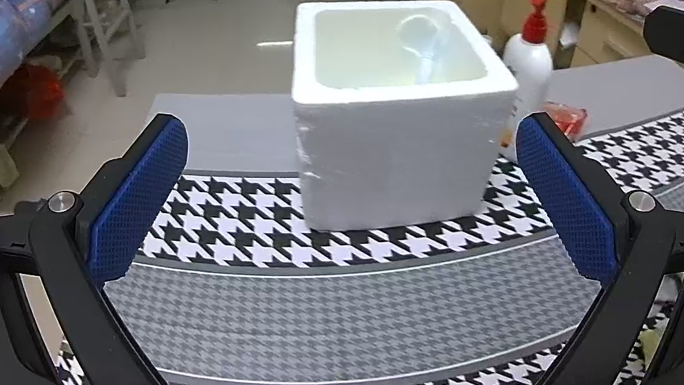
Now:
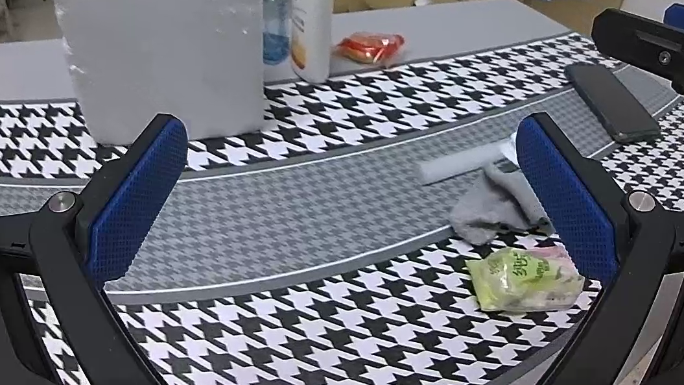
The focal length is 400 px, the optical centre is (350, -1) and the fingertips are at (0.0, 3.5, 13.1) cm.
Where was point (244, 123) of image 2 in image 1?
[460, 208]
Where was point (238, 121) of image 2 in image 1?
[455, 207]
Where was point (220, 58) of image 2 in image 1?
[460, 159]
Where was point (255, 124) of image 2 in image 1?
[469, 208]
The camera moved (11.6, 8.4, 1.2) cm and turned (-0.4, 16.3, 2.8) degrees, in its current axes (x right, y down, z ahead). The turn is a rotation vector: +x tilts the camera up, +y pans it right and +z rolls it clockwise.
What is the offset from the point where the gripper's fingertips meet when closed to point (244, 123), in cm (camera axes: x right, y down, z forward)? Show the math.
Match in image 1: (460, 208)
Lens distortion: too large to triangulate
Depth: about 34.5 cm
Right of the camera: about -9.7 cm
Down from the camera: about 11.4 cm
Offset = (right, down, depth) - fingertips = (-9.7, 11.4, 34.5) - (0.0, 3.5, 13.1) = (-9.7, 7.9, 21.4) cm
If I closed now, would that point be between the fingertips? no
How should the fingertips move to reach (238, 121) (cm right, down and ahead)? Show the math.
Match in image 1: (455, 207)
Lens distortion: too large to triangulate
Depth: about 34.2 cm
Right of the camera: about -10.2 cm
Down from the camera: about 11.1 cm
Offset = (right, down, depth) - fingertips = (-10.2, 11.1, 34.2) - (0.0, 3.5, 13.1) = (-10.2, 7.6, 21.1) cm
If I closed now, would that point be between the fingertips? no
